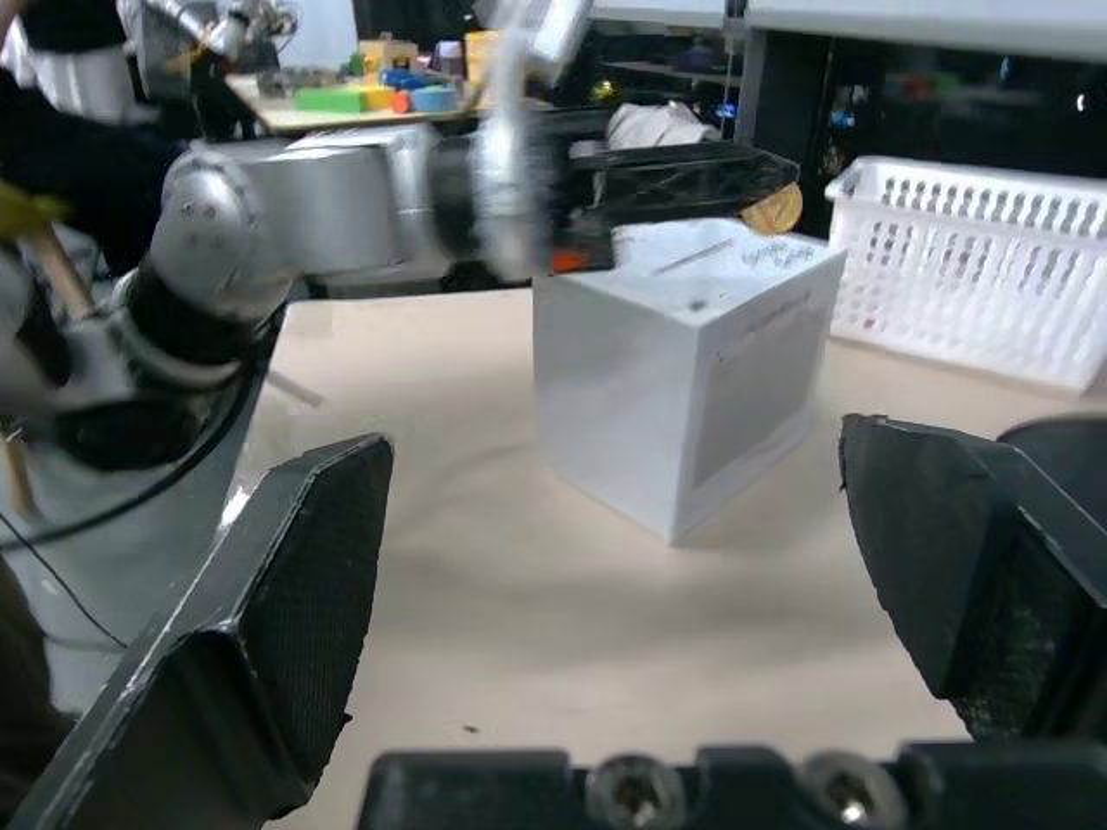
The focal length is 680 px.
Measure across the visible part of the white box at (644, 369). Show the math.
Real span ≈ 18.6 cm
Edges: (536, 346), (811, 406)
Span in the image = √((811 − 536)² + (406 − 346)²) = 281 px
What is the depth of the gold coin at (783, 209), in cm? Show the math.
Real span ≈ 2.4 cm
Edges: (752, 227), (802, 200)
Span in the image = √((802 − 752)² + (227 − 200)²) = 57 px
Depth = focal length × real span ÷ span in the image = 680 × 2.4 ÷ 57 = 28.6 cm
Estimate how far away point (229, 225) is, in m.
0.265
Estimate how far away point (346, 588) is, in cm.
8.0
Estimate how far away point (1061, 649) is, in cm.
6.0
